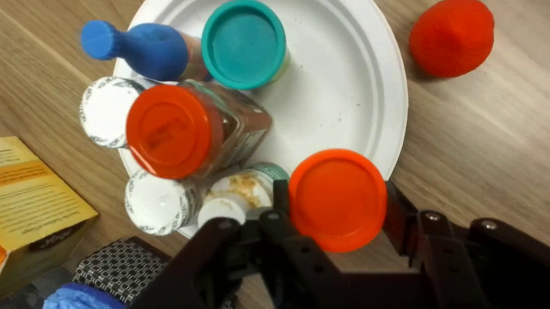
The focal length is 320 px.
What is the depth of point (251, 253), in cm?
11.6
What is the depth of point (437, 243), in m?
0.100
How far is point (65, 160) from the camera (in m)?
0.290
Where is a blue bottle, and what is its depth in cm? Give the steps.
Position in the image: (157, 52)
Edge pixels: (143, 75), (149, 23)
Apparent size = sqrt((149 - 143)^2 + (75 - 23)^2) = 52 px
Actual size: about 2.9 cm
Distance = focal length * actual size / apparent size = 320 * 2.9 / 52 = 17.8 cm
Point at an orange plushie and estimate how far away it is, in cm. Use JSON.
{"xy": [451, 38], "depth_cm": 16.8}
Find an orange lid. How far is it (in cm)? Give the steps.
Position in the image: (337, 200)
Edge pixels: (338, 149), (338, 252)
Apparent size = 252 - 149 = 103 px
Actual size: about 5.1 cm
Distance = focal length * actual size / apparent size = 320 * 5.1 / 103 = 15.8 cm
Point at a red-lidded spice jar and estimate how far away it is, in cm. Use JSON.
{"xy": [169, 131], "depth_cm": 14.2}
